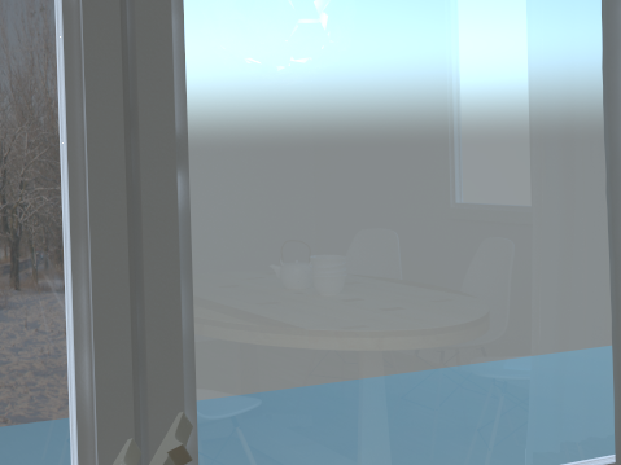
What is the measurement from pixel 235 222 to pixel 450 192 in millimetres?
456

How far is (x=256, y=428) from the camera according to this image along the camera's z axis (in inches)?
82.7

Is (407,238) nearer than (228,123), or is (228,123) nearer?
(228,123)

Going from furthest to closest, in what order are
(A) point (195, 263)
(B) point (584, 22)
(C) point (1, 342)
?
(B) point (584, 22) → (A) point (195, 263) → (C) point (1, 342)

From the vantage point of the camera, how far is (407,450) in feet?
7.34

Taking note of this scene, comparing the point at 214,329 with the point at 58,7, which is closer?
the point at 58,7

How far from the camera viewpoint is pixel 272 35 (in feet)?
6.80

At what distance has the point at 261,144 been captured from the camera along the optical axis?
6.81 ft

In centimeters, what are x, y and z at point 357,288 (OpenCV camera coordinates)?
(9, 10, 217)

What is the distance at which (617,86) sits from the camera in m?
2.26

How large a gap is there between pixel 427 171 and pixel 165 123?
1.79 feet

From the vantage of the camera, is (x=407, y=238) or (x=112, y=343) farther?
(x=407, y=238)

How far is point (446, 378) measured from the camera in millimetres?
2269

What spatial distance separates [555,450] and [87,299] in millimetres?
1047

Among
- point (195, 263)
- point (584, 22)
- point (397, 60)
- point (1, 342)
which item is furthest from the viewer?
point (584, 22)

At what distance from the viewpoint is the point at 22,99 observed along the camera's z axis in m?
1.89

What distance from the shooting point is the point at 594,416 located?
243 cm

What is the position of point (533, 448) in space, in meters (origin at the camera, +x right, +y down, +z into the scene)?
(0.46, 0.44, 2.37)

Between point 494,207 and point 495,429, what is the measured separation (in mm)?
448

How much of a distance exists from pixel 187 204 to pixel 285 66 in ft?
1.03

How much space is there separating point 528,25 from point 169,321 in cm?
95

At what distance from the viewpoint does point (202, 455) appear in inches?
81.1

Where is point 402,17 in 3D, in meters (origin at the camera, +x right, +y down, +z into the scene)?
(0.18, -0.41, 2.18)
